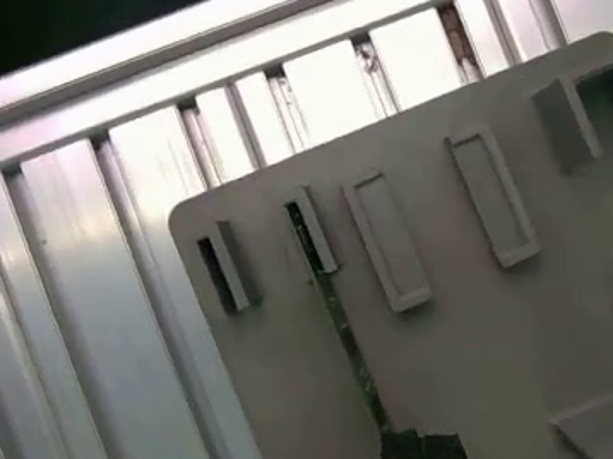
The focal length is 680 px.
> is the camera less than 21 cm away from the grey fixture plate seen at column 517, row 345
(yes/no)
No.
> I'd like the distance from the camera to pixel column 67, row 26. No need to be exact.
115 cm.
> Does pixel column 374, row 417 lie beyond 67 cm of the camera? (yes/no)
No.
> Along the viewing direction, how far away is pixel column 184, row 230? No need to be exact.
29 cm.
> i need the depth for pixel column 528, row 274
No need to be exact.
28 cm.
